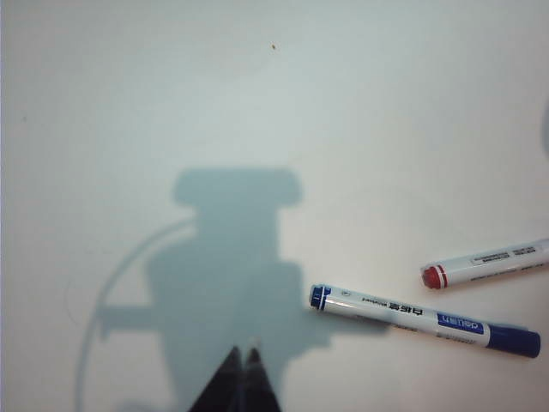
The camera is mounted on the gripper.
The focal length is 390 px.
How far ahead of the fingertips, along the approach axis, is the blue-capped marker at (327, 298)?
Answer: About 12.8 centimetres.
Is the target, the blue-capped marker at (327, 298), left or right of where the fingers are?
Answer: Right.
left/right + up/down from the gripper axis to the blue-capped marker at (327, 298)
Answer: 3.7 centimetres right; 9.5 centimetres down.
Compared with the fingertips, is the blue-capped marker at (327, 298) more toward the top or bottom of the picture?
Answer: Top.
